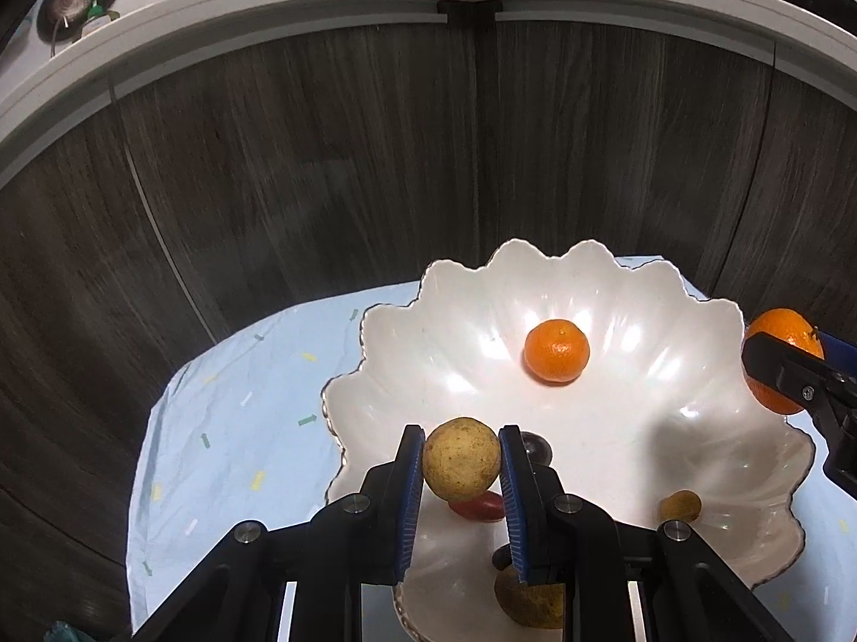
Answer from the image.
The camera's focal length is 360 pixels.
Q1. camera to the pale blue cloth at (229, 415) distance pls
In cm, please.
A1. approximately 24.0 cm

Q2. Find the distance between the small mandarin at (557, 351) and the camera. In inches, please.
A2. approximately 9.2 in

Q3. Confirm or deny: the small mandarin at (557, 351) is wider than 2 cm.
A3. yes

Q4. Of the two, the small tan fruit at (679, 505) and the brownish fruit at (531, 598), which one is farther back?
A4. the small tan fruit

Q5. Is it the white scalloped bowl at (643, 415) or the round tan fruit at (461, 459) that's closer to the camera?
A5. the round tan fruit

